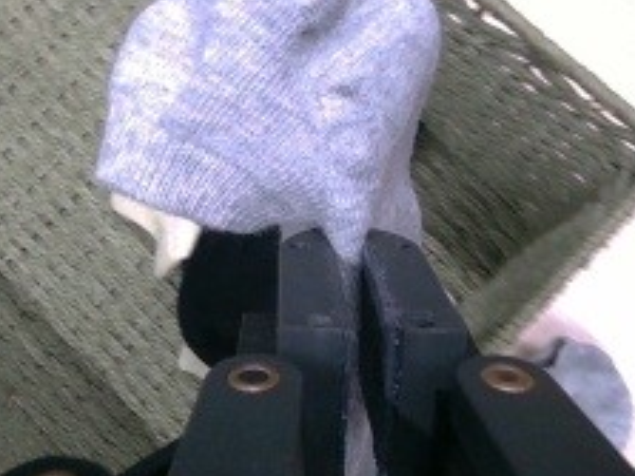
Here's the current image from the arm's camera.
Operator: What's the depth to the point at <508, 198>?
[a] 115.0 cm
[b] 31.8 cm
[c] 218.7 cm
[d] 60.5 cm
Robot: [b] 31.8 cm
Operator: Say how far the point at <474, 303> is from the point at <508, 198>.
[a] 6.3 cm
[b] 3.5 cm
Robot: [a] 6.3 cm
Operator: The point at <474, 303> is less than 10 cm from camera, true?
[a] No
[b] Yes
Robot: [a] No
Operator: Can you tell if the point at <568, 189> is more than 10 cm away from the camera?
[a] No
[b] Yes
Robot: [b] Yes
Operator: So how far away from us is the point at <616, 106> in this picture?
[a] 40.2 cm
[b] 21.3 cm
[c] 11.3 cm
[d] 75.9 cm
Robot: [b] 21.3 cm
Operator: For this image, determine the depth of the point at <388, 349>.
[a] 8.1 cm
[b] 12.5 cm
[c] 5.2 cm
Robot: [a] 8.1 cm
Operator: The point at <388, 349> is how far from the point at <568, 189>?
[a] 21.5 cm
[b] 5.9 cm
[c] 41.1 cm
[d] 11.3 cm
Robot: [a] 21.5 cm
Operator: Depth estimate for the point at <311, 246>, please.
[a] 10.2 cm
[b] 6.7 cm
Robot: [a] 10.2 cm
